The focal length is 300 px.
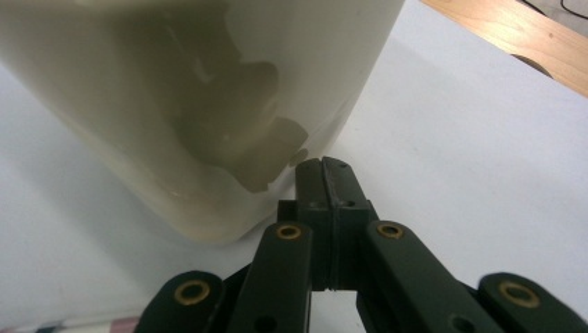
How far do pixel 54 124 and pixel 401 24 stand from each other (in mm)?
192

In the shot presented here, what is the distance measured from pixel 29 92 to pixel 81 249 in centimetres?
8.0

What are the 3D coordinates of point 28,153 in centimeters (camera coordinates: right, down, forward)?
(-11.0, -0.5, 12.4)

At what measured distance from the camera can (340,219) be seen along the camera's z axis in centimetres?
7.6

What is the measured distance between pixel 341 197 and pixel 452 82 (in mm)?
130

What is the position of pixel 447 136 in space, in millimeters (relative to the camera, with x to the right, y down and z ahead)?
(78, -15, 153)

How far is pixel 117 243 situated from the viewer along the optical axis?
113 millimetres

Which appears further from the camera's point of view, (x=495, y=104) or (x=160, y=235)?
(x=495, y=104)

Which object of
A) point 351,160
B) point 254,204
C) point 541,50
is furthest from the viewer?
point 541,50

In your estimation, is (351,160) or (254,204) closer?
(254,204)

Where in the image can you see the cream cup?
[208, 104]

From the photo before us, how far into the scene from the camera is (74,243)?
4.39 inches

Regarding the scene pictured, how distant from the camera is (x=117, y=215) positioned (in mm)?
118

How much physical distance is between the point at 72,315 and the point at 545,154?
22.1 cm

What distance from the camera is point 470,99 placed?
166 mm

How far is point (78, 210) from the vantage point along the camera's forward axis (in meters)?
0.117

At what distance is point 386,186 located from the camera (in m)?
0.137

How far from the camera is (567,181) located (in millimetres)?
151
